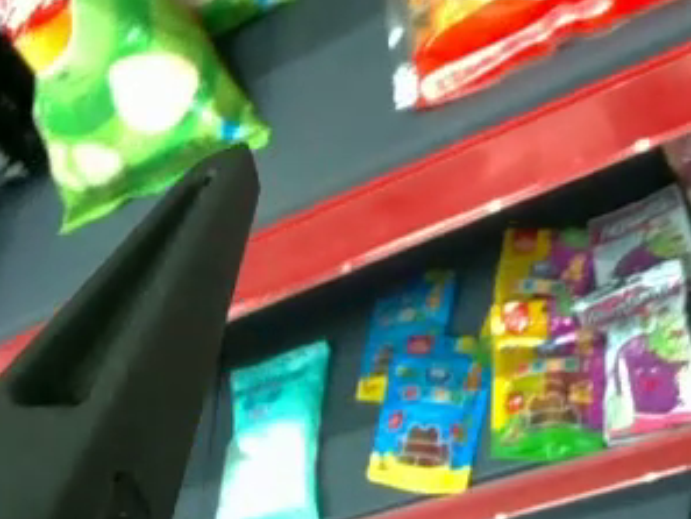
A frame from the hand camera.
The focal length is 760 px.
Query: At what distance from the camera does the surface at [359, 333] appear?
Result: About 90.8 cm from the camera.
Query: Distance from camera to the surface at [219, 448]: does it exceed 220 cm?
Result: No.
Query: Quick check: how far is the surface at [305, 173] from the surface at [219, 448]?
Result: It comes to 58.9 cm.
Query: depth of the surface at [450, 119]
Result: It's about 37.9 cm away.
